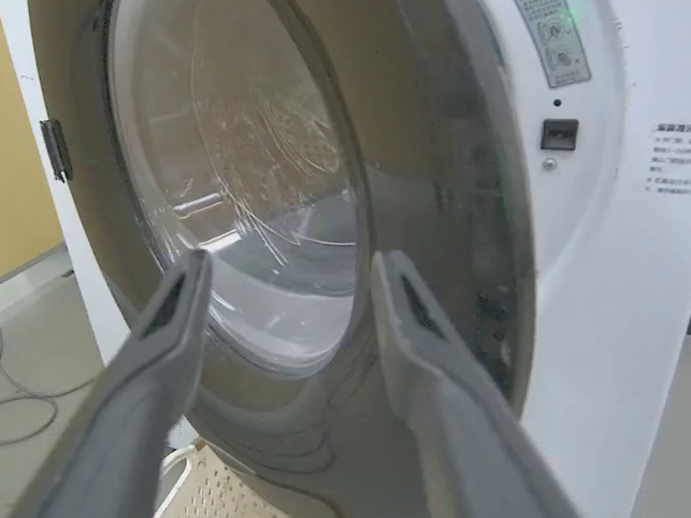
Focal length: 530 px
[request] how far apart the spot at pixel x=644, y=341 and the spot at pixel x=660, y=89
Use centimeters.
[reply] 18.5
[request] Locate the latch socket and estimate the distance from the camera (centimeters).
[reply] x=559, y=134, 38.2 cm
